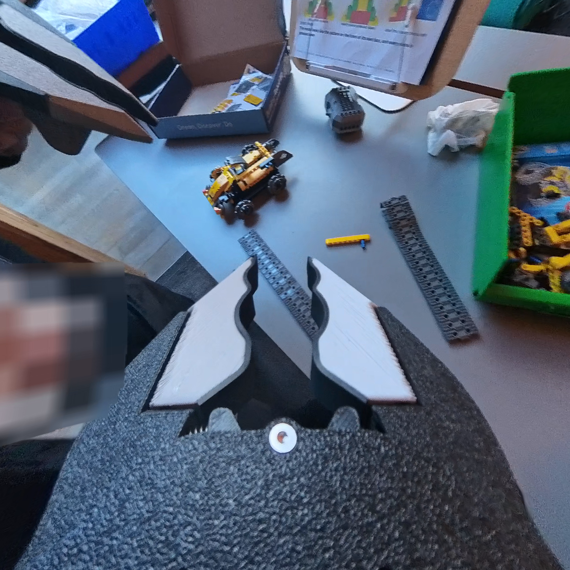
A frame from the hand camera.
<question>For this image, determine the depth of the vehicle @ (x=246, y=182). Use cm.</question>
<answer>45.4 cm.</answer>
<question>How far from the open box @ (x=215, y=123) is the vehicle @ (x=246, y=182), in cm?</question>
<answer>22.0 cm.</answer>
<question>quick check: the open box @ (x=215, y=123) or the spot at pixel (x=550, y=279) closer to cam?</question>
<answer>The spot at pixel (x=550, y=279).</answer>
